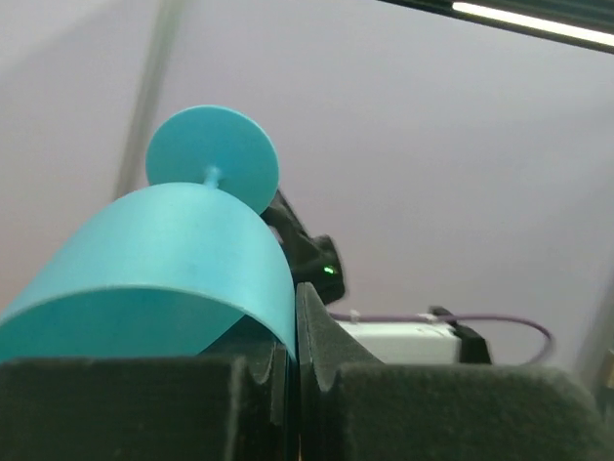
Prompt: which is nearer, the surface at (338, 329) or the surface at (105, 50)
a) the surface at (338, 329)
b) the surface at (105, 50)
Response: a

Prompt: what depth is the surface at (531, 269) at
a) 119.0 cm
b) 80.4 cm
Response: b

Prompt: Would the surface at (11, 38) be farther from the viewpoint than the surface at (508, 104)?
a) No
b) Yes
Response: a

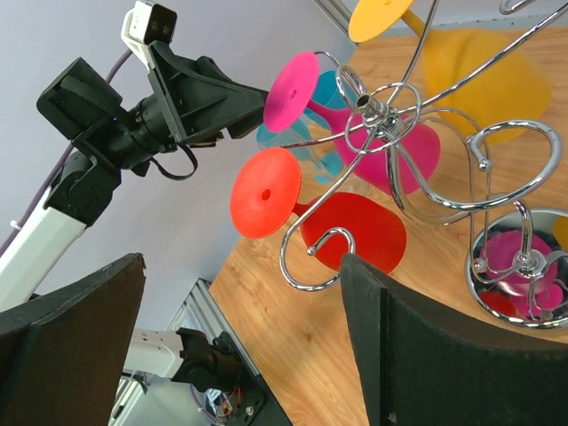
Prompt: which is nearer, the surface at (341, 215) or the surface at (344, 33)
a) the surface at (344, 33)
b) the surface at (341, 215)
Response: b

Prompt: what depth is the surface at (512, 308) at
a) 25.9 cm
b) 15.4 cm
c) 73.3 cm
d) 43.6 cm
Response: d

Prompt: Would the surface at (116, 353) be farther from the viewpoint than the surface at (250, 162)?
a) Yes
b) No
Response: b

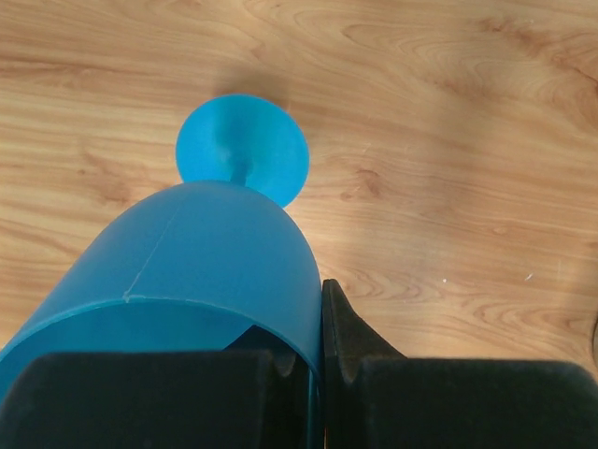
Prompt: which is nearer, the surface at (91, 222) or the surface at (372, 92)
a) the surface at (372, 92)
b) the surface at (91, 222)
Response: a

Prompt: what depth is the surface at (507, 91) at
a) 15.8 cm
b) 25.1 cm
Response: b

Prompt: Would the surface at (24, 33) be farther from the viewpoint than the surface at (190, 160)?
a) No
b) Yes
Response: b

